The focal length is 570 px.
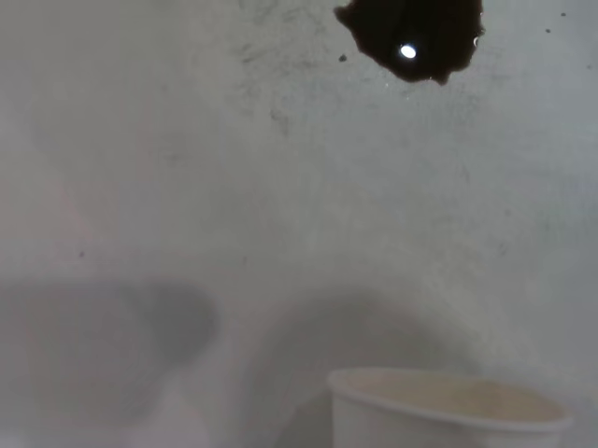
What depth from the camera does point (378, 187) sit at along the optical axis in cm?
23.6

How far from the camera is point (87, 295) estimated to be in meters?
0.225

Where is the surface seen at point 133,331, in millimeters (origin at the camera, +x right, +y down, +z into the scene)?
(-63, 42, 225)

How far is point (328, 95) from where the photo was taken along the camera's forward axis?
238 mm

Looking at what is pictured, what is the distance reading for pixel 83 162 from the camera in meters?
0.230

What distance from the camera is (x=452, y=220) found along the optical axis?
0.237m

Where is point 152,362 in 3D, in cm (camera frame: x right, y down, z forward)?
(-5.5, 5.4, 22.5)

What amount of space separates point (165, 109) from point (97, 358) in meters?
0.103

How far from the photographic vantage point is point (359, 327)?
231mm

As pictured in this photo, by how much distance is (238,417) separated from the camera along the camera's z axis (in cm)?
22.5

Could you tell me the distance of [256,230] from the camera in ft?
0.760

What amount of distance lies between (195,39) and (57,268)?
0.108 m

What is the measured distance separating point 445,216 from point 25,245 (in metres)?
0.169

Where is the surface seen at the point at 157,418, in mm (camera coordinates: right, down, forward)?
(-52, 75, 223)

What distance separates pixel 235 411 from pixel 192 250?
0.066 metres

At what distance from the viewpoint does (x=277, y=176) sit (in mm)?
234

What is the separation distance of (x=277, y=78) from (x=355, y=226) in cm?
6.9

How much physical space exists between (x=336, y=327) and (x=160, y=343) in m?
0.070
